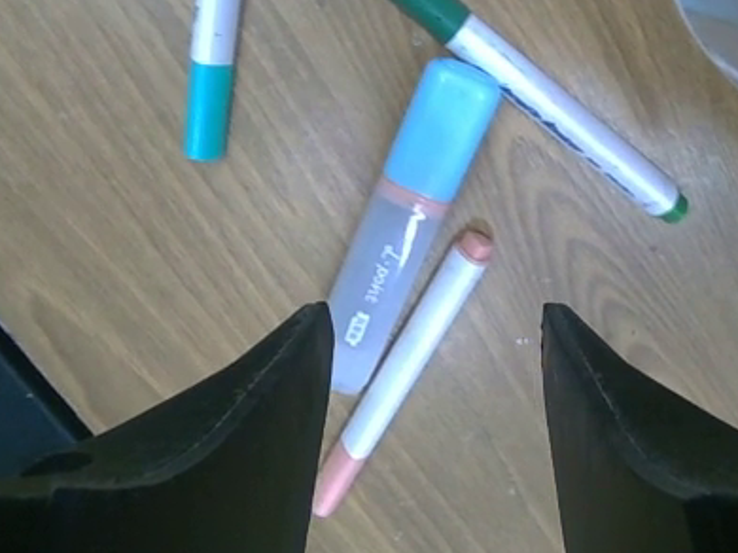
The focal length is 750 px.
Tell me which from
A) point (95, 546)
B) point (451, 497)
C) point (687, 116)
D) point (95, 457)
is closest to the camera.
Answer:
point (95, 546)

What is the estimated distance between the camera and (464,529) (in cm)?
29.6

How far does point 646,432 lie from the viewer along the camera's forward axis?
0.080 meters

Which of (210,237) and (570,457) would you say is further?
(210,237)

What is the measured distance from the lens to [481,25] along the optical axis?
20.9cm

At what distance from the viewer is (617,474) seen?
0.073 metres

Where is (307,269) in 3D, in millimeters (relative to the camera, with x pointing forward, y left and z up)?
(256, 20, 3)

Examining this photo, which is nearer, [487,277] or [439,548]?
[487,277]

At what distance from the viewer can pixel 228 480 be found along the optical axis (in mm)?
86

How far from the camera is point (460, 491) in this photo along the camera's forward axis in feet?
0.946

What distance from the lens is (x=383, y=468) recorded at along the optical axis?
0.287m

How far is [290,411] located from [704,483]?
0.067 m

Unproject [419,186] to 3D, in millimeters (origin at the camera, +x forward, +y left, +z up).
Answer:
(222, -15, 27)

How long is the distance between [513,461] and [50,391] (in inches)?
6.76

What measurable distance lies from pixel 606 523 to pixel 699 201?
0.180 metres

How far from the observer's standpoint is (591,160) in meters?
0.222

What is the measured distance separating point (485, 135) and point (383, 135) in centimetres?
3.2

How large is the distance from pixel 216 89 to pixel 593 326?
0.147 metres

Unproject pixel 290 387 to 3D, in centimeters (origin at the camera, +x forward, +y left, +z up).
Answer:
(11.3, 1.1, -1.6)

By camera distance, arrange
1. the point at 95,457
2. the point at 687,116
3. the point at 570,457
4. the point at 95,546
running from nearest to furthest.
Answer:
the point at 95,546
the point at 95,457
the point at 570,457
the point at 687,116

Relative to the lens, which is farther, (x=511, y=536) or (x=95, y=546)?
(x=511, y=536)

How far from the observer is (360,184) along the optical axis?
0.794 feet

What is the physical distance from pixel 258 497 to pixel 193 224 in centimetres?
16.8
